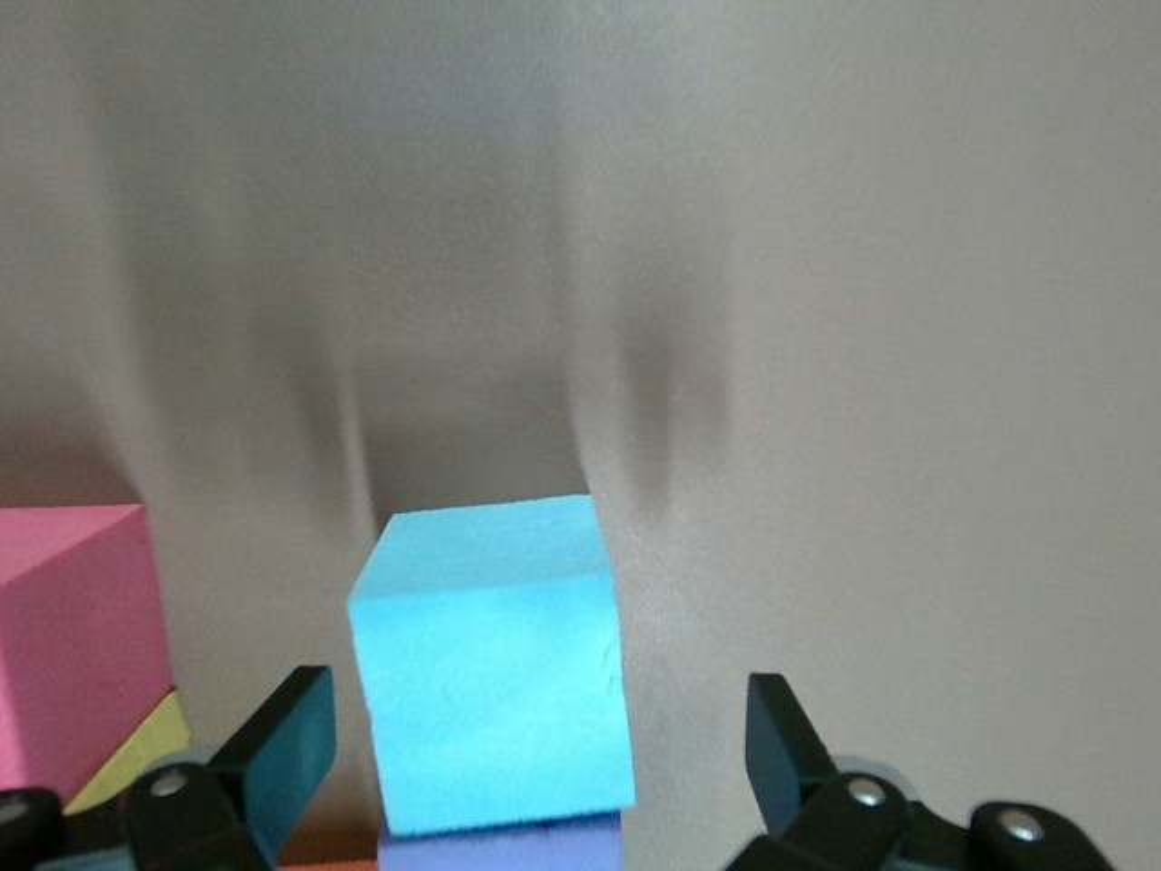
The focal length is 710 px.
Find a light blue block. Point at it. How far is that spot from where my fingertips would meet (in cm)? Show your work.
Where the fingertips would meet: at (542, 709), depth ≈ 16.4 cm
Light blue block: at (490, 661), depth ≈ 14.3 cm
Forward = object depth − fingertip depth = 14.3 − 16.4 = -2.1 cm
Right of the fingertips ≈ -0.9 cm
Down from the fingertips ≈ -1.8 cm
Straight-line distance = √(forward² + right² + down²) = √((-2.1)² + (-0.9)² + (-1.8)²) = 2.9 cm
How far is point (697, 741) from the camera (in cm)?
23.1
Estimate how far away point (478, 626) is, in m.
0.141
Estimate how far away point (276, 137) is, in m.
0.180
